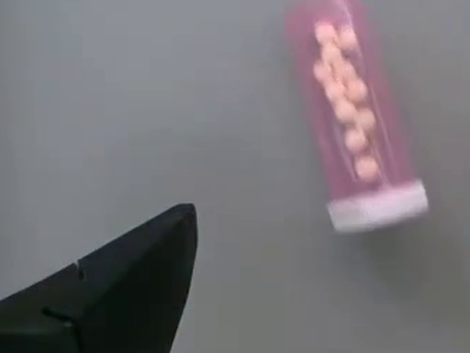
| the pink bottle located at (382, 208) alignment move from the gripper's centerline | 10 mm right; 1 mm up |
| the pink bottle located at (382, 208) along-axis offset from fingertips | 9 mm |
